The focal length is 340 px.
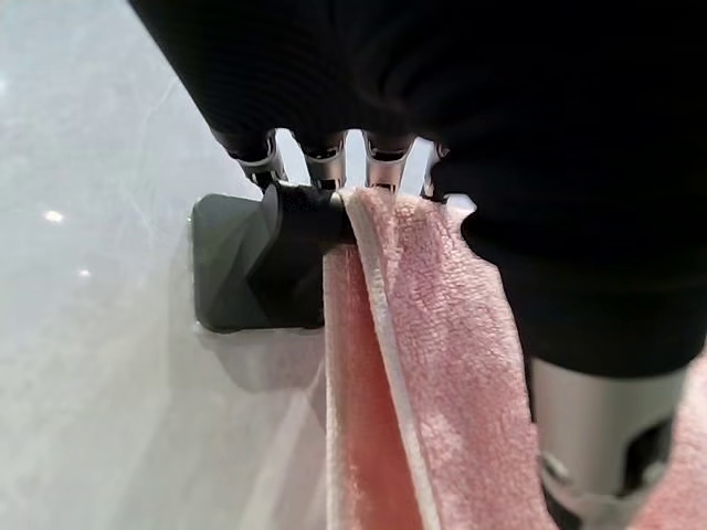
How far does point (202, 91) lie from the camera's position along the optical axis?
0.232 ft

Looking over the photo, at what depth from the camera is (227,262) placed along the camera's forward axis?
0.586 ft

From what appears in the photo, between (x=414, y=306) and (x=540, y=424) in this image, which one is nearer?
(x=540, y=424)

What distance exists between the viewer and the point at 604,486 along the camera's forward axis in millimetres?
76

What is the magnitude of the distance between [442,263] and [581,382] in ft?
0.298

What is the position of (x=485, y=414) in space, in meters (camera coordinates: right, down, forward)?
(0.054, 0.056, 0.149)

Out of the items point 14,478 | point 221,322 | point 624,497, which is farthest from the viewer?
point 221,322

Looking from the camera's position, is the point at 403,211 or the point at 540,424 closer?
the point at 540,424

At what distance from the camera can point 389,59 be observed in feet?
0.176

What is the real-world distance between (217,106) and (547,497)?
0.124 m

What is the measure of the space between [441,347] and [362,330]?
0.035 m

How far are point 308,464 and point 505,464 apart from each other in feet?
0.286

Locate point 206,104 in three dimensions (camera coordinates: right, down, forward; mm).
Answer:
(-34, -40, 75)

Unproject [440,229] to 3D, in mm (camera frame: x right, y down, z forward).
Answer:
(36, -26, 156)

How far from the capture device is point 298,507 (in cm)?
15.4

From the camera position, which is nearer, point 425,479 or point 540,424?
point 540,424

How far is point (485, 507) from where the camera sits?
13.7 centimetres

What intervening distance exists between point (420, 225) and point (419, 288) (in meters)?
0.028

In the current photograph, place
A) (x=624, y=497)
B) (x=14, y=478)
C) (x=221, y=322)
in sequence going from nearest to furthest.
(x=624, y=497) < (x=14, y=478) < (x=221, y=322)

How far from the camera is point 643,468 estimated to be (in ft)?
0.236

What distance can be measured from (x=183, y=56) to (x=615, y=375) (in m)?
0.099

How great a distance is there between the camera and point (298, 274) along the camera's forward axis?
17.4 cm

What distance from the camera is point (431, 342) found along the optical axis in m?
0.147
